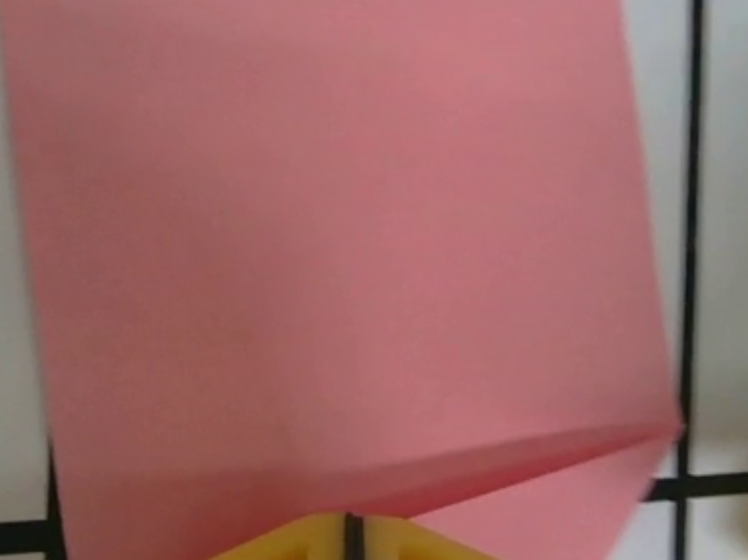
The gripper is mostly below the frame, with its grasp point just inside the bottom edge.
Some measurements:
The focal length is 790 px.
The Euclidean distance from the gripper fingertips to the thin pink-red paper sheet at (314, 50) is 0.066 m.
